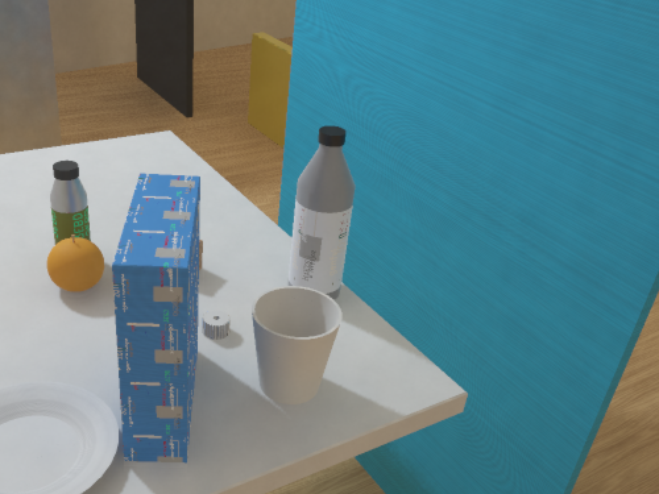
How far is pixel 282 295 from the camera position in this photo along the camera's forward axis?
2.412 ft

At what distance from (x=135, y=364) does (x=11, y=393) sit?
0.180 metres

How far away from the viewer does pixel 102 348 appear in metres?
0.759

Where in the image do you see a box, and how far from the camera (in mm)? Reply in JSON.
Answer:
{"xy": [158, 316], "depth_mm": 551}

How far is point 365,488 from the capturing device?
144.4 cm

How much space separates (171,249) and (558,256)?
1.939ft

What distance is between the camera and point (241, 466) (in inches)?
25.23

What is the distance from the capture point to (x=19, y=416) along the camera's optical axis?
652 mm

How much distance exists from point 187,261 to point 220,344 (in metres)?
0.269

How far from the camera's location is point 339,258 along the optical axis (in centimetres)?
85.9

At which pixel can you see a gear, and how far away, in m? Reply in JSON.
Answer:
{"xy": [216, 324], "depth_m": 0.788}

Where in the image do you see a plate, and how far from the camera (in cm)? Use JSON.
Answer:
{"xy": [21, 449], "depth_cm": 61.9}

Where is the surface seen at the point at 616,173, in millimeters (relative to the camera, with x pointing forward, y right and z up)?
(874, 333, 85)

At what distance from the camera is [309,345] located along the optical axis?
2.198ft

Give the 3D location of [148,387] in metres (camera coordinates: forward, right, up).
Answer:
(0.587, -0.152, -0.118)

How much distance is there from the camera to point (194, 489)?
612mm

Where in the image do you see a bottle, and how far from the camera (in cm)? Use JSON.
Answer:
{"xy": [69, 203], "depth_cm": 84.4}

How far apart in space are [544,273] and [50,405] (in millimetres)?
654
